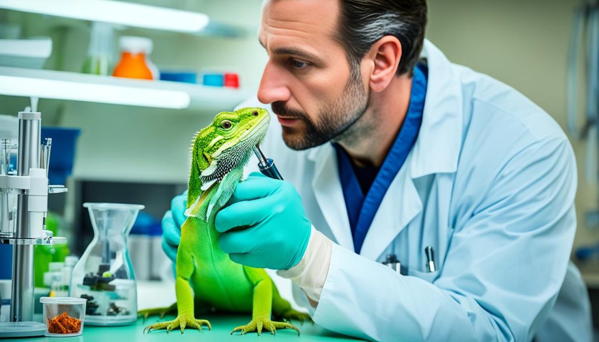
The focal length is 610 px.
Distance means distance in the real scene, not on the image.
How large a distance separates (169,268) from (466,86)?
1.13 metres

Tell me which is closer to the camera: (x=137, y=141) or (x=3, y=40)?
(x=3, y=40)

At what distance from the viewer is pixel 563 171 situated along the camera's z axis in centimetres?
154

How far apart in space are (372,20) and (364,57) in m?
0.10

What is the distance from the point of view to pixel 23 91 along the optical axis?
220 centimetres

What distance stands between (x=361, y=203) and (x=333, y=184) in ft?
0.34

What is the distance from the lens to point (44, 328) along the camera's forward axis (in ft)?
3.66

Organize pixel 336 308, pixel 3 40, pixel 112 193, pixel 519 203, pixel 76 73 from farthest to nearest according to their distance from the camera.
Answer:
pixel 112 193
pixel 76 73
pixel 3 40
pixel 519 203
pixel 336 308

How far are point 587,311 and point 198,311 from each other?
122 cm

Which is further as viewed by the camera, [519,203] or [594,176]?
[594,176]

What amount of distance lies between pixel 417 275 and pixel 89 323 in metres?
0.82

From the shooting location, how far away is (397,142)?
177 cm

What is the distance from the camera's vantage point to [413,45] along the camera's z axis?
179 centimetres

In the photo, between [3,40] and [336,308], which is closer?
[336,308]

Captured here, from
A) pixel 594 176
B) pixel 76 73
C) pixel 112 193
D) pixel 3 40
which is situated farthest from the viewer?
pixel 594 176

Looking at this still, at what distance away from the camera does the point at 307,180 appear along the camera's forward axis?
6.07ft

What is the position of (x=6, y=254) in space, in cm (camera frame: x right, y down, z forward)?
(-67, 19, 138)

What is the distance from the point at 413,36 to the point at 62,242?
1.14 metres

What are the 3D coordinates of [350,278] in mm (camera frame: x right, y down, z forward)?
(105, 220, 1244)

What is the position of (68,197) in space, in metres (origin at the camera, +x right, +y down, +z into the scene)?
(-1.09, 0.13, 2.87)

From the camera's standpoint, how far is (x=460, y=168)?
163 centimetres

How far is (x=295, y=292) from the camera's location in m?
1.88

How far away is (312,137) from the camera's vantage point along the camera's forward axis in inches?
63.8
